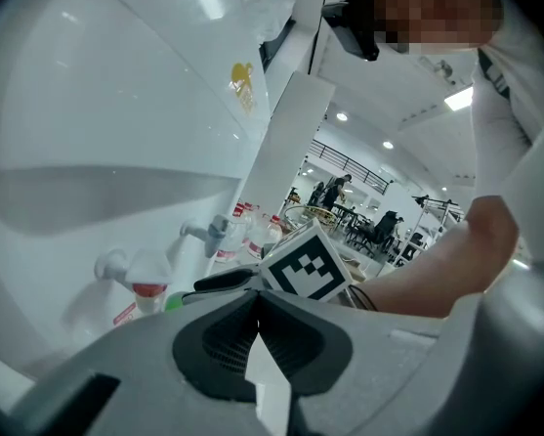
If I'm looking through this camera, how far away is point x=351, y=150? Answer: Approximately 4.45 m.
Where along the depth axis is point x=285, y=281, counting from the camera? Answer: Approximately 0.12 m.
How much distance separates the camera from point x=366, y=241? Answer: Approximately 3.08 m.
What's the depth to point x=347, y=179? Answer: Approximately 4.11 m.
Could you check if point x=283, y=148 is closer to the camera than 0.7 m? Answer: No.
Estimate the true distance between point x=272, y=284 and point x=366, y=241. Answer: Approximately 3.69 m.
